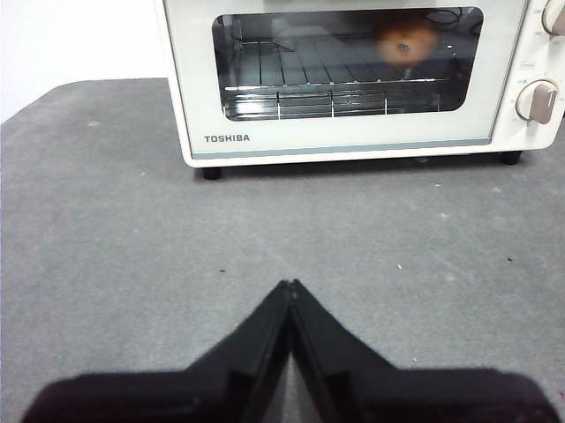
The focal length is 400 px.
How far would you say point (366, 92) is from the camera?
0.36 metres

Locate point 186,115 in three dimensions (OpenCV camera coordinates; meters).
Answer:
(-0.090, -0.085, 0.352)

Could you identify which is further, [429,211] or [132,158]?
[132,158]

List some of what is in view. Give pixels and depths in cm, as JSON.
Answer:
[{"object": "cream-white toaster oven", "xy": [353, 136], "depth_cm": 37.7}, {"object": "small round orange-brown potato", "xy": [405, 41], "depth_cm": 33.4}]

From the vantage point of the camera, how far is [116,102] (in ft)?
2.00

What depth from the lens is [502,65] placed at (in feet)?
1.14

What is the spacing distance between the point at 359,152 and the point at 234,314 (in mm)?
193

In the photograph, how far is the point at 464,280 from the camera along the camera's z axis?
11.28 inches

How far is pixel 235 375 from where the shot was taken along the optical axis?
6.0cm

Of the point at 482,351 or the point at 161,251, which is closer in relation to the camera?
the point at 482,351

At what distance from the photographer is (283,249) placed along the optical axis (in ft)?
1.04

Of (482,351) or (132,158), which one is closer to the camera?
(482,351)

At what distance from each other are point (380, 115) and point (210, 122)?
0.15 meters

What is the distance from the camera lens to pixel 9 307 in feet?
0.90

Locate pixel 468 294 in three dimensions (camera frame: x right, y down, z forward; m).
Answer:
(0.123, 0.057, 0.276)

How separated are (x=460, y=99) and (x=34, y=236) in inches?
15.32

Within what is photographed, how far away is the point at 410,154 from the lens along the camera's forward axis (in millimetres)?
383
